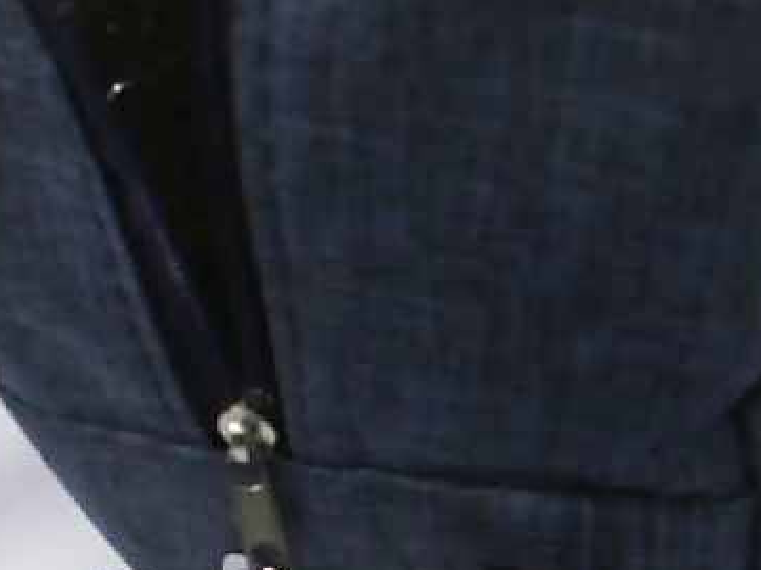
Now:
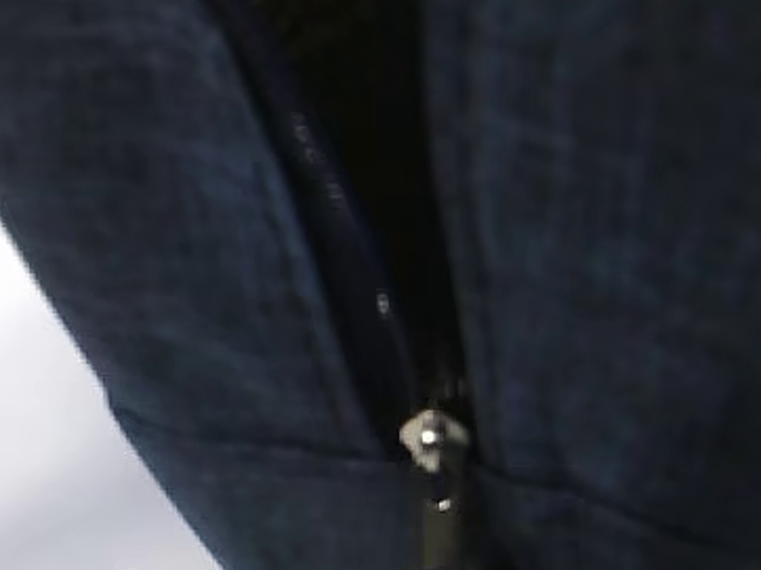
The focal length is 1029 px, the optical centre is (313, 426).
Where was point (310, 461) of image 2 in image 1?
[153, 440]
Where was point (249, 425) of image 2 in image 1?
[96, 411]
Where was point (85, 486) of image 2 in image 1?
out of view
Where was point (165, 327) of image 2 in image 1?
[16, 321]
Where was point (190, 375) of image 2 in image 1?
[41, 366]
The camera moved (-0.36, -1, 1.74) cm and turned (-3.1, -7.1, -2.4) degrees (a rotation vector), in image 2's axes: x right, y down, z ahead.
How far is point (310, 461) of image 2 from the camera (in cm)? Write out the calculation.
In image 1: (153, 440)
Lens distortion: small
Without the rotation = (153, 440) rotated by (3.1, 7.1, 2.4) degrees = (282, 380)
Disparity in y = 380 - 461 = -81 px
Pixels from centre = 380 - 426 = -46 px
Depth = (focal length * move down - pixels from centre * move ahead) / disparity = (1029 * (-1) - (-46) * 1.74) / (-81) = (-1029 - (-80.04)) / (-81) = -948.96 / (-81) = 11.7 cm
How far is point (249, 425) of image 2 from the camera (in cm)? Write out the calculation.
In image 1: (96, 411)
Lens distortion: small
Without the rotation = (96, 411) rotated by (3.1, 7.1, 2.4) degrees = (228, 350)
Disparity in y = 350 - 425 = -75 px
Pixels from centre = 350 - 426 = -76 px
Depth = (focal length * move down - pixels from centre * move ahead) / disparity = (1029 * (-1) - (-76) * 1.74) / (-75) = (-1029 - (-132.24)) / (-75) = -896.76 / (-75) = 12.0 cm
